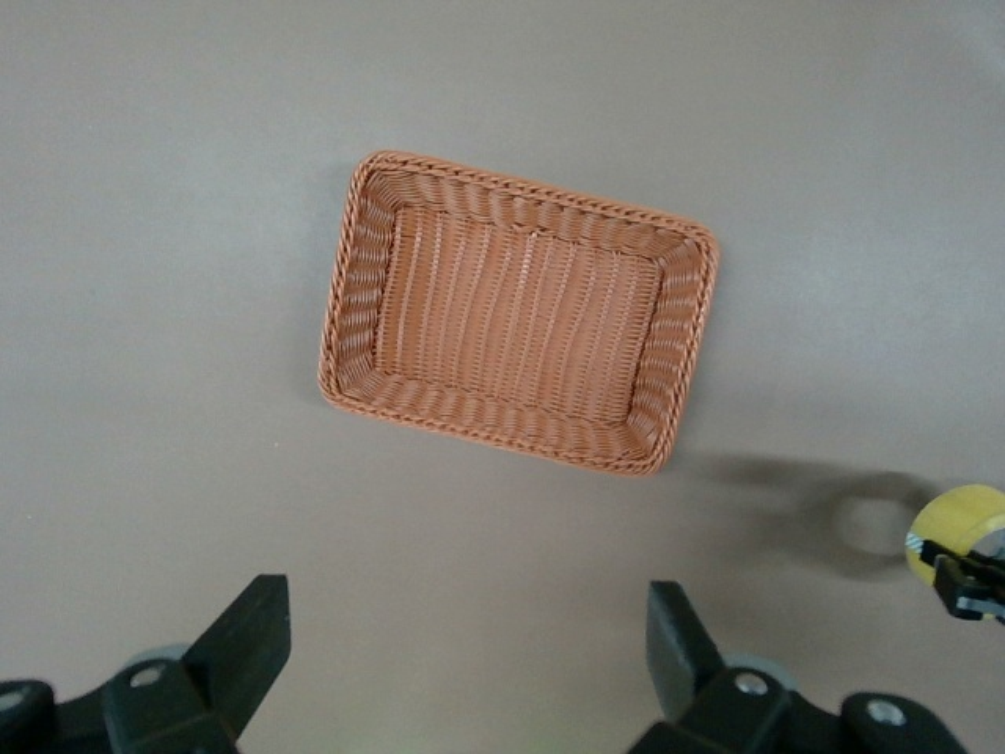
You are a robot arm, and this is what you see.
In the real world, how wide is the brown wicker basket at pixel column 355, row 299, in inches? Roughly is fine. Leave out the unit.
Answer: 10
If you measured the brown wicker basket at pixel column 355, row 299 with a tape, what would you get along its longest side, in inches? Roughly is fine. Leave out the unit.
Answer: 13
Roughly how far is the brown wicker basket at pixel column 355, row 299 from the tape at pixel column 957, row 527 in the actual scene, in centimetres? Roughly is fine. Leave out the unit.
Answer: 56
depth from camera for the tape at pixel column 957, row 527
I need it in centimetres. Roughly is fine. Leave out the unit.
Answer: 49
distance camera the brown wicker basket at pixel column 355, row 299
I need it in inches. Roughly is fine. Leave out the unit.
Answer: 23
